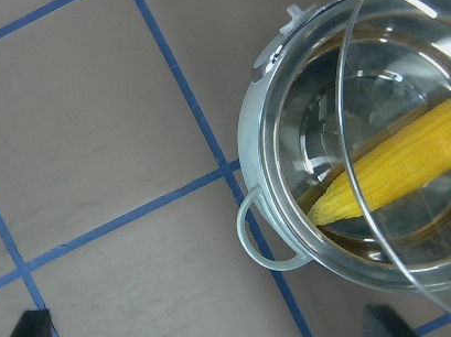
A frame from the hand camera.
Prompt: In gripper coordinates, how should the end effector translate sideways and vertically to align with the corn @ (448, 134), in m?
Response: right 0.231, then up 0.029

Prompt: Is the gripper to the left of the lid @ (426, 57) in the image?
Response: Yes.

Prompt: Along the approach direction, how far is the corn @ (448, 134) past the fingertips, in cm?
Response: 27.9

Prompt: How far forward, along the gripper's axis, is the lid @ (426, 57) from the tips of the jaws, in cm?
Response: 31.1

